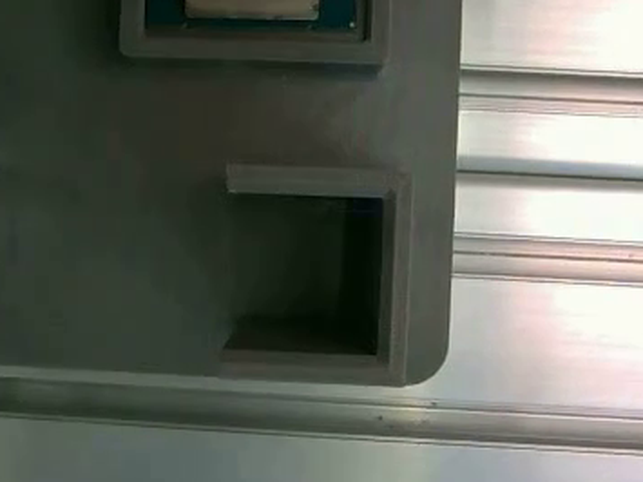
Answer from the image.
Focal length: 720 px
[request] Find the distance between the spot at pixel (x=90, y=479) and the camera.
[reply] About 174mm.
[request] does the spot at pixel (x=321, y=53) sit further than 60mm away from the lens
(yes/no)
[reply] Yes.
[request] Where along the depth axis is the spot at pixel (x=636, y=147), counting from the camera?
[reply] About 172mm.
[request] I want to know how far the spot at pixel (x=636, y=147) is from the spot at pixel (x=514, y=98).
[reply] About 31mm.
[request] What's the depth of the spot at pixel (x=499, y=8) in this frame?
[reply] About 169mm.
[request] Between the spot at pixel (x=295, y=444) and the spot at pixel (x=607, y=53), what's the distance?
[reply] About 119mm.
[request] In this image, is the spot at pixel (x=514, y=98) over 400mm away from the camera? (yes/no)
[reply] No.
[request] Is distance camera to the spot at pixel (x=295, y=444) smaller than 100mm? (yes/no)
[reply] No.
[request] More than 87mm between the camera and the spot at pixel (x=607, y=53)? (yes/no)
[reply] Yes.
